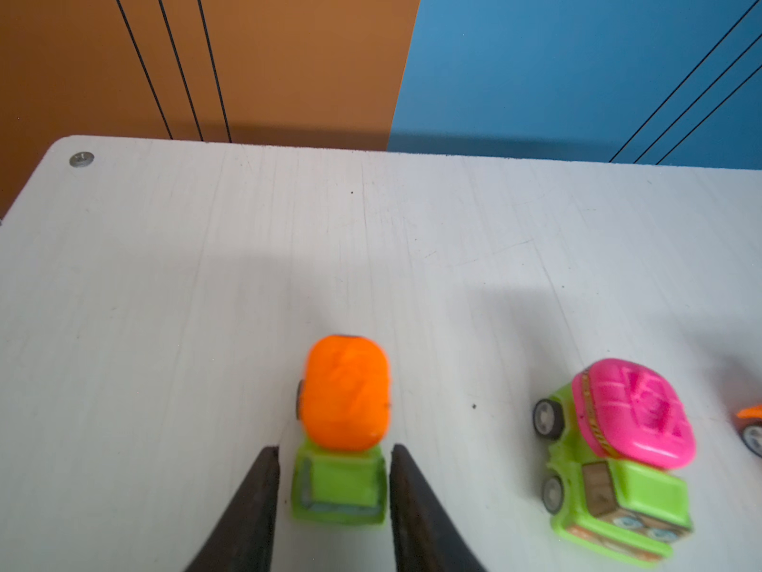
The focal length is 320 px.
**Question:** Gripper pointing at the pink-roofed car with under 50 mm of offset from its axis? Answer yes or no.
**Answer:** no

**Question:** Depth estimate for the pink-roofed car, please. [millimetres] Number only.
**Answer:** 92

